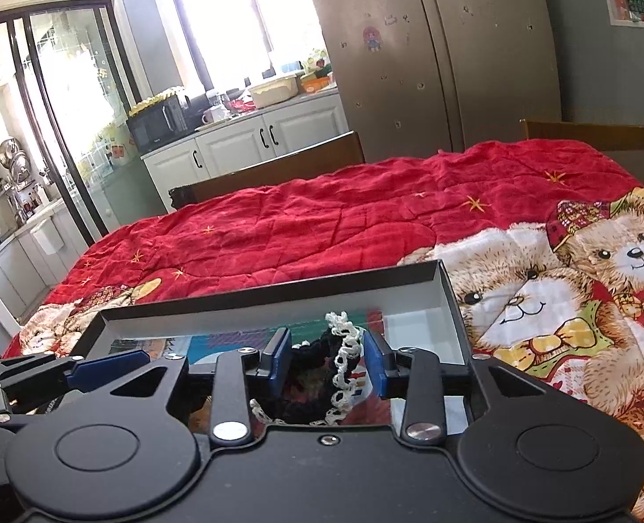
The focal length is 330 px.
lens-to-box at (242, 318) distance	0.8 ft.
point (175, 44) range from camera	5.7 ft.
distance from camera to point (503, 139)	3.6 ft.
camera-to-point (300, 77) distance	5.4 ft.
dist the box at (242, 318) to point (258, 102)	5.5 ft.
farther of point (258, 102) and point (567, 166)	Point (258, 102).
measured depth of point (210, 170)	6.0 ft.
